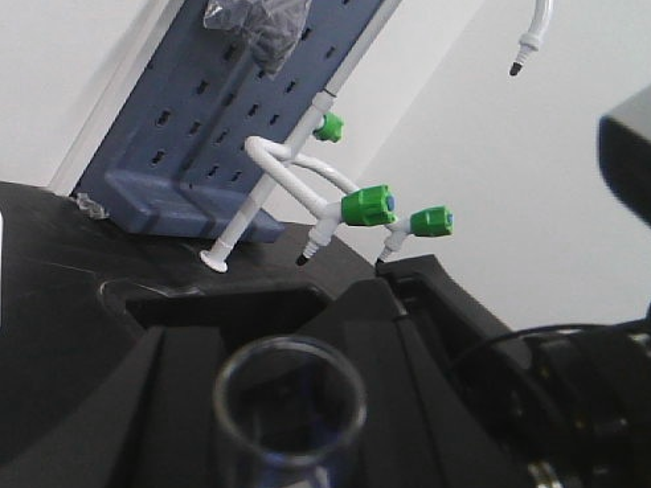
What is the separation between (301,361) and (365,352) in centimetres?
1.2

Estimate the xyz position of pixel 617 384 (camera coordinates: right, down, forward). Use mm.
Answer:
(54, 26, 128)

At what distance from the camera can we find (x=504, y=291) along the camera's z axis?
138.8 cm

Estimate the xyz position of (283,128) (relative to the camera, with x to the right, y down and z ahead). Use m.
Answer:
(-0.069, -0.192, 1.070)

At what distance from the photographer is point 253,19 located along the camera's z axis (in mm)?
718

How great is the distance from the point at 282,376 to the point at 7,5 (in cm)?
62.3

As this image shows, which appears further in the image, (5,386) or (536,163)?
(536,163)

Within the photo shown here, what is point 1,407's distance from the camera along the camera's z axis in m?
0.437

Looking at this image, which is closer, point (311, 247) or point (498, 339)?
point (498, 339)

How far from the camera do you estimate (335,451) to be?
8.6 cm

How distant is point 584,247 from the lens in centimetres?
131.6

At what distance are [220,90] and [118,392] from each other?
0.819 metres

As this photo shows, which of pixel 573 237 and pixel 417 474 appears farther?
pixel 573 237

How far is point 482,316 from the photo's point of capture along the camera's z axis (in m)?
0.227

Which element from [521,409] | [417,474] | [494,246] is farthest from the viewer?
[494,246]

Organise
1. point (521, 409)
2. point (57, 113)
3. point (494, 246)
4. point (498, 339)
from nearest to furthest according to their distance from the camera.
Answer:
point (521, 409)
point (498, 339)
point (57, 113)
point (494, 246)

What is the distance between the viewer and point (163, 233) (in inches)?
32.47

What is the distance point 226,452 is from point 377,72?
4.118 ft

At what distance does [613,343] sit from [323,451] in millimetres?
77

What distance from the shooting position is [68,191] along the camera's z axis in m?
0.787

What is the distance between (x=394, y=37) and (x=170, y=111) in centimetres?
58.6

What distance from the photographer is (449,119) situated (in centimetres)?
143.0

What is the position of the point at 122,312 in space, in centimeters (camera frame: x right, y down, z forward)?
(-20.1, 6.8, 64.2)
